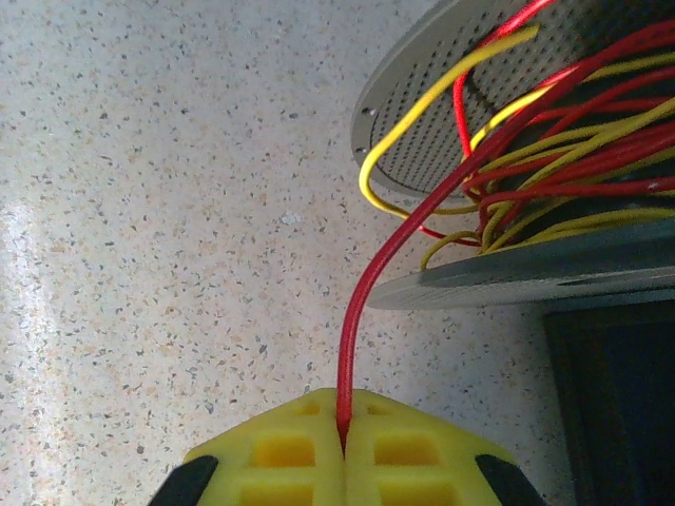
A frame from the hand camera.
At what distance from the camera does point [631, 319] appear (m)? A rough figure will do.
0.19 meters
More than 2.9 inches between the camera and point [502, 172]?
yes
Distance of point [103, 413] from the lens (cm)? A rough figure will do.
20 centimeters
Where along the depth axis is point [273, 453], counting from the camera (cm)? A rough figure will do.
7 centimeters
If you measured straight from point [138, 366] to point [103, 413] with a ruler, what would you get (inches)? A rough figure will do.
1 inch
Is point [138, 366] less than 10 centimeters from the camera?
no
